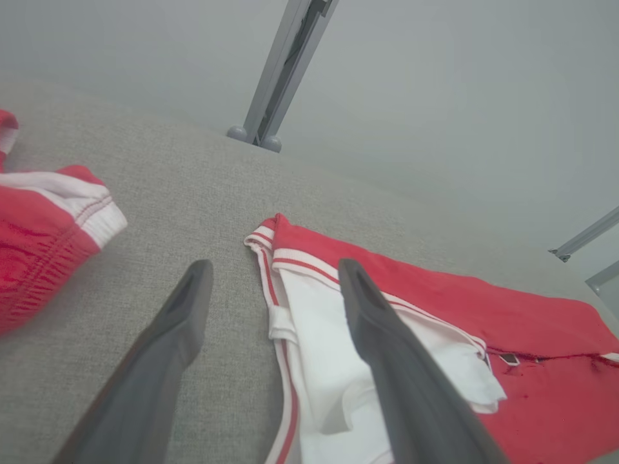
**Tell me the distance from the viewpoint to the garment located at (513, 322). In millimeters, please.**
It's about 282 millimeters away.

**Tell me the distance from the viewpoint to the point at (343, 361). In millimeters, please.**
It's about 166 millimeters away.

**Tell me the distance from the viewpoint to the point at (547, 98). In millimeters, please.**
It's about 677 millimeters away.

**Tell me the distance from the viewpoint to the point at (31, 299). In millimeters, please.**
It's about 111 millimeters away.

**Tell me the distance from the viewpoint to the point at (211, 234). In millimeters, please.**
It's about 215 millimeters away.

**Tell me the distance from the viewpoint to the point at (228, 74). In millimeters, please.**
It's about 560 millimeters away.

